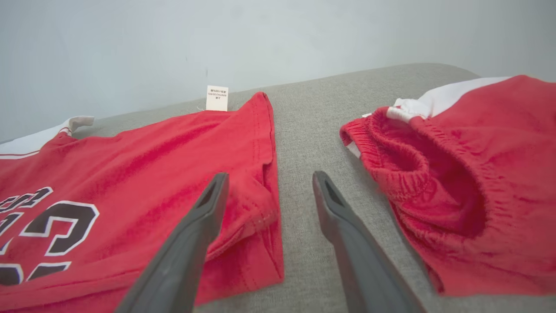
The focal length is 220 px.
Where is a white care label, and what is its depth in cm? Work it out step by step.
Pixel: (217, 92)
Endpoints: (206, 97), (227, 98)
Size in the image = √((227 - 206)² + (98 - 97)²) = 21 px
Actual size ≈ 2.5 cm
Depth = focal length · actual size / size in the image = 220 · 2.5 / 21 = 26.2 cm
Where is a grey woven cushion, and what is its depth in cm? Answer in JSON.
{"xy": [315, 104], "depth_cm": 24.6}
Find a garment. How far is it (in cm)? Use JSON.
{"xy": [454, 149], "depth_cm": 10.8}
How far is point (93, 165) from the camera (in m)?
0.205
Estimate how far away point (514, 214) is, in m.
0.090
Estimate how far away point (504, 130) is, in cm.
12.0
